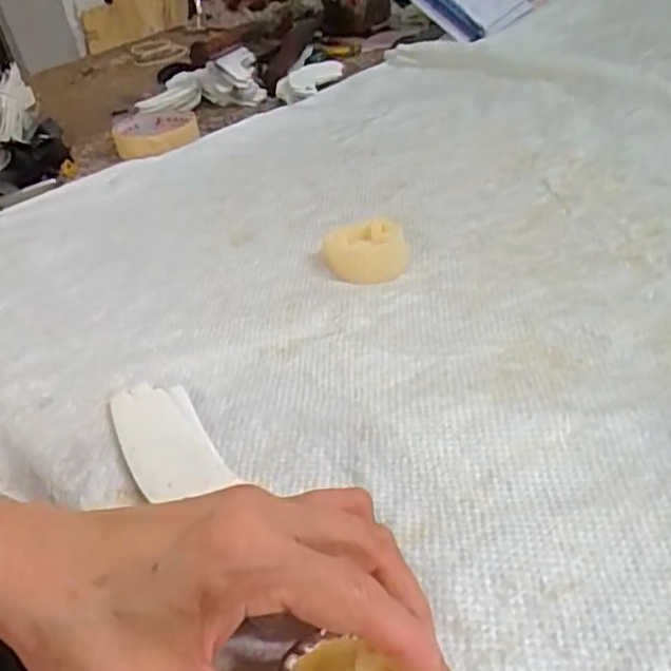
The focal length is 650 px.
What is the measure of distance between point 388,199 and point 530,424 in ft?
0.877

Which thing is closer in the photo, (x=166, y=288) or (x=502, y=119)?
(x=166, y=288)

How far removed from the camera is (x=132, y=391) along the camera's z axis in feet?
1.124

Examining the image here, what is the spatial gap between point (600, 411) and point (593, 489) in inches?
1.84

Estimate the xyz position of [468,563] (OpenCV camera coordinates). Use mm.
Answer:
(50, 85, 243)

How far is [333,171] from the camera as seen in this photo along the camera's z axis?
1.904 ft

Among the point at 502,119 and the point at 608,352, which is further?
the point at 502,119

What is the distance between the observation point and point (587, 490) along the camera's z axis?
26.7cm

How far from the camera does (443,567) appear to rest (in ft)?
0.797

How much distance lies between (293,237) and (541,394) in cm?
23.2

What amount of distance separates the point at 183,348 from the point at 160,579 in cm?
21.1

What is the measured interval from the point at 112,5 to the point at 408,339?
7.880 feet

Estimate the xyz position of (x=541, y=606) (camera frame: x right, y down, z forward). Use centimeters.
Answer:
(7.3, 9.5, 22.9)

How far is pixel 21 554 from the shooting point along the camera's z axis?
0.187 meters

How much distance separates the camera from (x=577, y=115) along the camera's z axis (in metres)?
0.618

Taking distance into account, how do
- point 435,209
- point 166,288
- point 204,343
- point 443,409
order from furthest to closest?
point 435,209
point 166,288
point 204,343
point 443,409

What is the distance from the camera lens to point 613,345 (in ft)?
1.116

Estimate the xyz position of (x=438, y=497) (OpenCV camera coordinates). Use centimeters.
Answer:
(4.3, 6.8, 27.3)

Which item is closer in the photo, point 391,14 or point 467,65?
point 467,65

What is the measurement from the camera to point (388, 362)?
0.349 m

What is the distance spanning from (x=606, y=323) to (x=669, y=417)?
0.250ft

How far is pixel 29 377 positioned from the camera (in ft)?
1.208

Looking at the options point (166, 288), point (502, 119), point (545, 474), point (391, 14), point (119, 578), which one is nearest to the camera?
point (119, 578)
